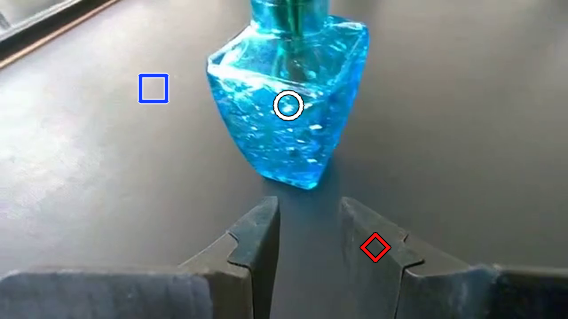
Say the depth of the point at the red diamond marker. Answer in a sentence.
Seen from the camera, the point at the red diamond marker lies at a depth of 7 cm.
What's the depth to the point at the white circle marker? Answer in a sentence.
The distance between the lens and the point at the white circle marker is 13 cm.
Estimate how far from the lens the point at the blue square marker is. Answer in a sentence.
The range from the camera to the point at the blue square marker is 29 cm.
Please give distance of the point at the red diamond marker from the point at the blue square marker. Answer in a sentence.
The point at the red diamond marker and the point at the blue square marker sit about 29 cm from each other.
